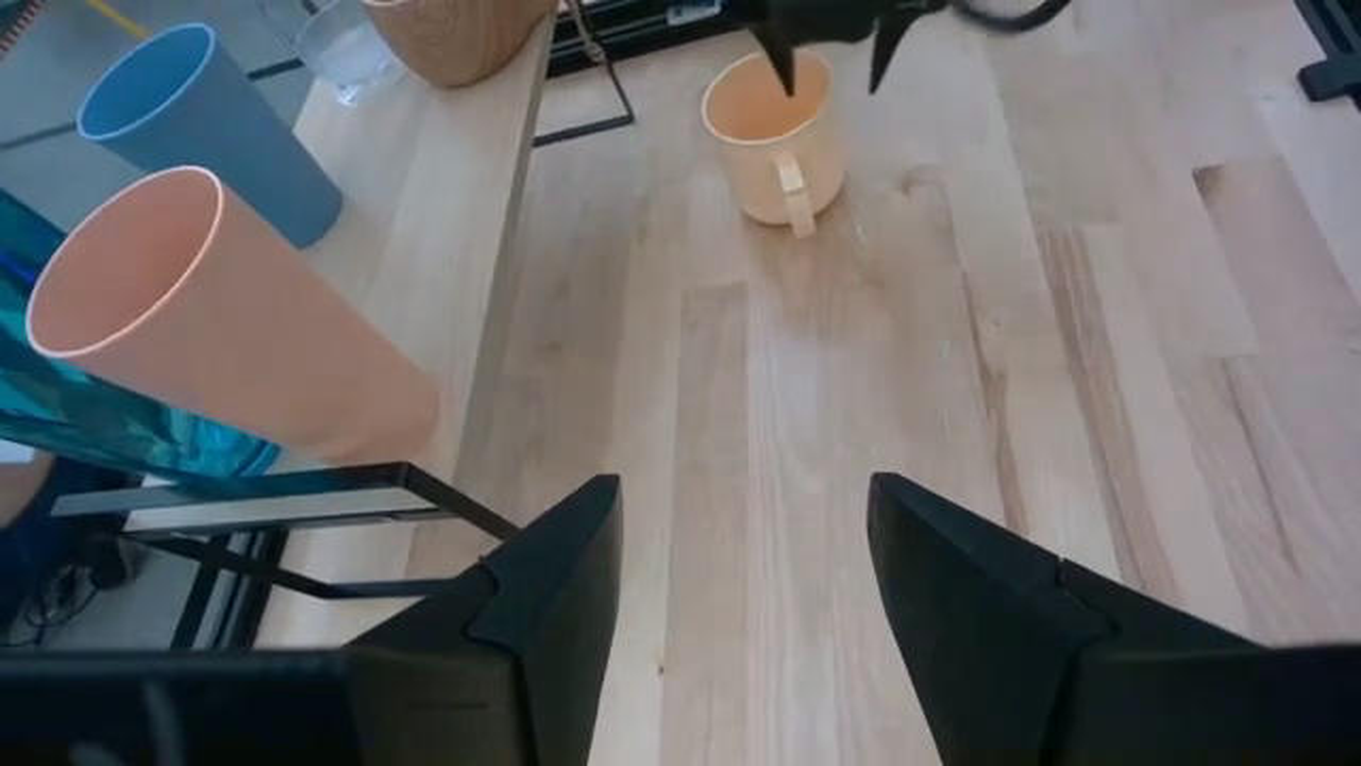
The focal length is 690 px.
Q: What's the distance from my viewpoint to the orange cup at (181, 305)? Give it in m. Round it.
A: 0.21 m
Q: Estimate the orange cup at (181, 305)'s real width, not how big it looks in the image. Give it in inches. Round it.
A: 3 in
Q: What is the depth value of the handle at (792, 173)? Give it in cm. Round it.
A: 42 cm
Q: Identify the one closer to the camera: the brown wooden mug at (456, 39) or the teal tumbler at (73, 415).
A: the teal tumbler
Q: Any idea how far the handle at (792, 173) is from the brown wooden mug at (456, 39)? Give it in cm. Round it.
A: 22 cm
